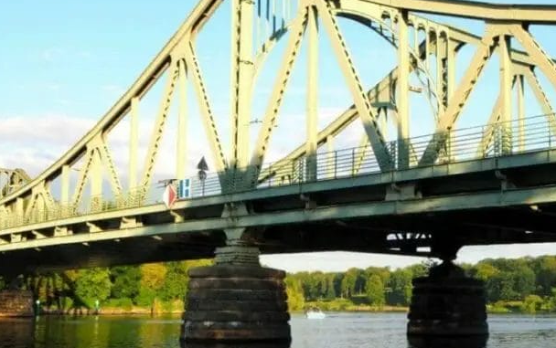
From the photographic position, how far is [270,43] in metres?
59.4

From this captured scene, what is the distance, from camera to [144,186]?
2524 inches

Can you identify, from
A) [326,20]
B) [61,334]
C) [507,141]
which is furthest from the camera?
[61,334]

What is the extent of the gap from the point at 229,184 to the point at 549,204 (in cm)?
2298

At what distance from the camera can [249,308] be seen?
5225cm

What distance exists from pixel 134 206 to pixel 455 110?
28.4 metres

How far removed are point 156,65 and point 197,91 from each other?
10.5 metres

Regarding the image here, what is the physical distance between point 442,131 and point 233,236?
16976 millimetres

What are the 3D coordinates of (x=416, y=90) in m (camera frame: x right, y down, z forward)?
(8.21, -4.94, 55.11)

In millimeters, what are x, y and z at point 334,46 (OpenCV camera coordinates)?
(2948, -6705, 48866)

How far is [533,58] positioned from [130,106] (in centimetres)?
4607

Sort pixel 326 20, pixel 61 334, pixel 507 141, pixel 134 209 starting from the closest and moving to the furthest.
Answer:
1. pixel 507 141
2. pixel 326 20
3. pixel 134 209
4. pixel 61 334

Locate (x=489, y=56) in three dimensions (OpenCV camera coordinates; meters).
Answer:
(9.01, -5.02, 39.44)

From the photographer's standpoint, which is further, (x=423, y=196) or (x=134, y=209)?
(x=134, y=209)

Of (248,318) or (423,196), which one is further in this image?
(248,318)

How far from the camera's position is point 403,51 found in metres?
44.9

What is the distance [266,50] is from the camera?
5935 cm

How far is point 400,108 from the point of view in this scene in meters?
43.9

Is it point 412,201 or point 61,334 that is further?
point 61,334

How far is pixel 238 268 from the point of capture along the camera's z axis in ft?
169

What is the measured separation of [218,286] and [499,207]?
1995 centimetres

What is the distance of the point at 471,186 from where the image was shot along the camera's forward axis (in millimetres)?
39814

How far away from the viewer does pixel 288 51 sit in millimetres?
53187
